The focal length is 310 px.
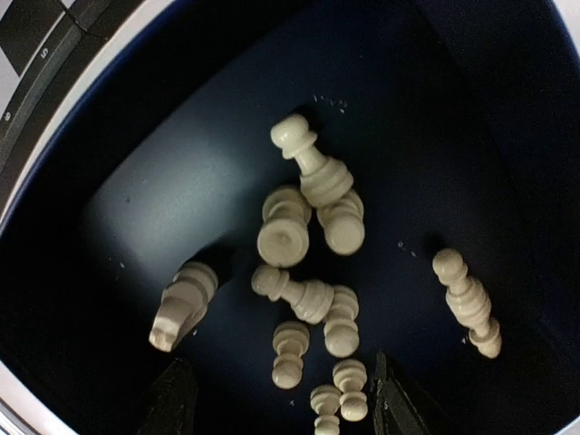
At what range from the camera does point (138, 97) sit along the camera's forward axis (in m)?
0.062

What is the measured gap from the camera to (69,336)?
10.1 centimetres

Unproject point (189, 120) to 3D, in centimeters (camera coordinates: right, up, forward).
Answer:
(-3.2, 3.3, 9.9)

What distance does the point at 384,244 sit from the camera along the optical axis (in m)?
0.110

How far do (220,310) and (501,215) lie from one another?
0.121 metres

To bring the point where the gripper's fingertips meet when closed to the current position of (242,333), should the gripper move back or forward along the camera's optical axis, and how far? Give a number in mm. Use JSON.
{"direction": "forward", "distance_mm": 35}

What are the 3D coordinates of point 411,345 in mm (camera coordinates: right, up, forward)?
(58, -58, 126)

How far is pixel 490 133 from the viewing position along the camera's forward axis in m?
0.093

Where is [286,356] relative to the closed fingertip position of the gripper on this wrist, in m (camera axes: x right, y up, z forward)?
(0.002, 0.001, 0.014)

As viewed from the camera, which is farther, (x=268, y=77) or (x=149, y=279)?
(x=149, y=279)

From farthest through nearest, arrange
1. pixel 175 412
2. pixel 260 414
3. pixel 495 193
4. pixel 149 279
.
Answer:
pixel 260 414 > pixel 149 279 > pixel 495 193 > pixel 175 412

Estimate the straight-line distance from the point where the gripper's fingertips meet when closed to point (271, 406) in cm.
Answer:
7.0

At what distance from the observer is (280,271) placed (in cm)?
10.6

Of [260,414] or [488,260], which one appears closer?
[488,260]

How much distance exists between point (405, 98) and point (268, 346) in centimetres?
11.3

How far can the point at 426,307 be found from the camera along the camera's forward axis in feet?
0.388

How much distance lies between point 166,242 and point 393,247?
0.086m

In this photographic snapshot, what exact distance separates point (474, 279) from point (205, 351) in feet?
0.394

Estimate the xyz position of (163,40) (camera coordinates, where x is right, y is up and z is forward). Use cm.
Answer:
(-2.1, 3.1, 4.5)

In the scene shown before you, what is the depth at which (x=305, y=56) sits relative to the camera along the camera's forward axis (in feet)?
0.295

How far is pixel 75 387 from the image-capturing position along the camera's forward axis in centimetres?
9.2

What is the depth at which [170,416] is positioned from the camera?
7.2cm

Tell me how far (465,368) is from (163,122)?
0.582 feet

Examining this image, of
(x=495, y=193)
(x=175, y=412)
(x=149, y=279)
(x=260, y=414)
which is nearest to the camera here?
(x=175, y=412)

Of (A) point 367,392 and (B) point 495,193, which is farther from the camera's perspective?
(A) point 367,392

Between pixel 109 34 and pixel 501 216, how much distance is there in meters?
0.163

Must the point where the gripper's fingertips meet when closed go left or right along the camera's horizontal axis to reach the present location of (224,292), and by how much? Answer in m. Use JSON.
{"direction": "left", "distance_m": 0.023}
